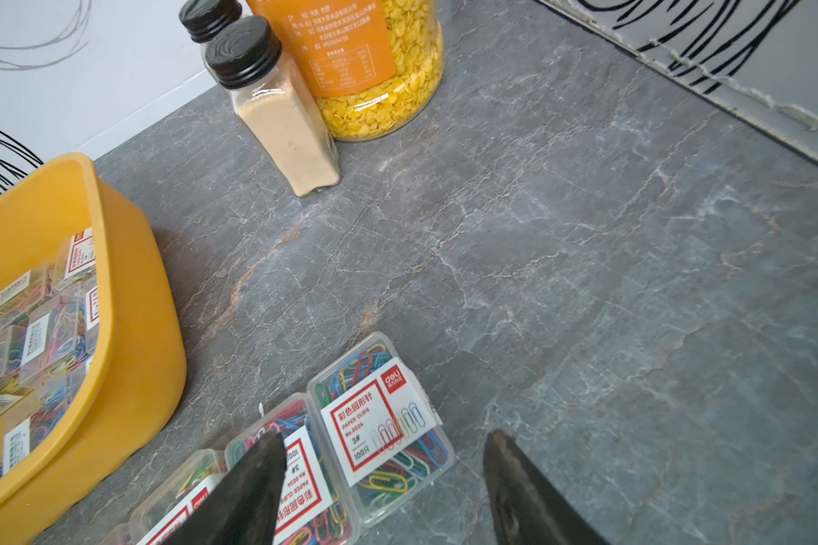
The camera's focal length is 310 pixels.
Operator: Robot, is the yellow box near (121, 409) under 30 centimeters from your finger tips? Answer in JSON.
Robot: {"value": true}
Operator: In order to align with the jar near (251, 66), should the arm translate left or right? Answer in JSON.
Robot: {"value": "left"}
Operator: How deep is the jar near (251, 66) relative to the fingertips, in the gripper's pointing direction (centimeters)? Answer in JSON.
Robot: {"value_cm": 13.8}
